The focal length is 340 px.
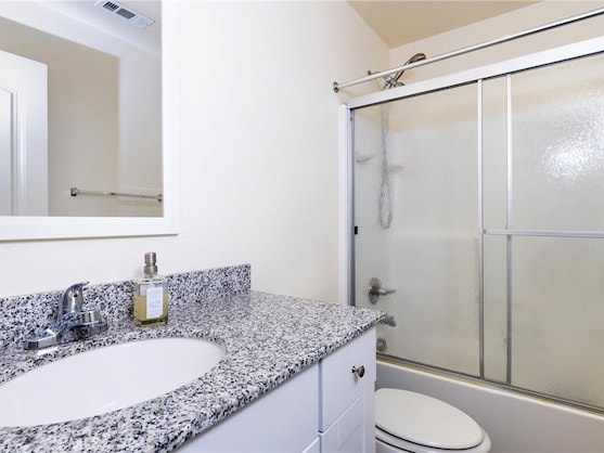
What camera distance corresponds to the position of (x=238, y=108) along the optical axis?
1184mm

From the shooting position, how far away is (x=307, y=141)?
1.58 metres

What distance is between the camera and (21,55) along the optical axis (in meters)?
0.73

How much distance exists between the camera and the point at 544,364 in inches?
60.7

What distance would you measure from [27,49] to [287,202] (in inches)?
36.6

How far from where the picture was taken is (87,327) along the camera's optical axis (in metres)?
0.68

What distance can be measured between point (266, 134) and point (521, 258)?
1.24 metres

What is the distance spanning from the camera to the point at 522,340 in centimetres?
157

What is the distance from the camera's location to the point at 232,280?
109cm

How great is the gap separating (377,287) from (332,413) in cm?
124

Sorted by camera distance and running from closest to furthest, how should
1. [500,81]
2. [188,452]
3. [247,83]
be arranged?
[188,452] < [247,83] < [500,81]

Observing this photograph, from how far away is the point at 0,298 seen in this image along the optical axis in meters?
0.63

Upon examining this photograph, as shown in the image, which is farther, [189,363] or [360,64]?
[360,64]

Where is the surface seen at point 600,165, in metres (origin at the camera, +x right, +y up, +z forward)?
(1.20, 0.25, 1.41)

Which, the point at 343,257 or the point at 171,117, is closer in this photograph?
the point at 171,117

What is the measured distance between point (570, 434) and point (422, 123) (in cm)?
145

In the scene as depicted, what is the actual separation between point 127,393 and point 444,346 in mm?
1545

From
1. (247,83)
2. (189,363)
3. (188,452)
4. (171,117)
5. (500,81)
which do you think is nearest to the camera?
(188,452)

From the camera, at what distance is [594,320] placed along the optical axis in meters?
1.49

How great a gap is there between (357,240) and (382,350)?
602 millimetres

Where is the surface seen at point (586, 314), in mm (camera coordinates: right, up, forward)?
(1224, -381, 1513)

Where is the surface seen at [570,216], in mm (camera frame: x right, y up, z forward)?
(1124, 43, 1467)
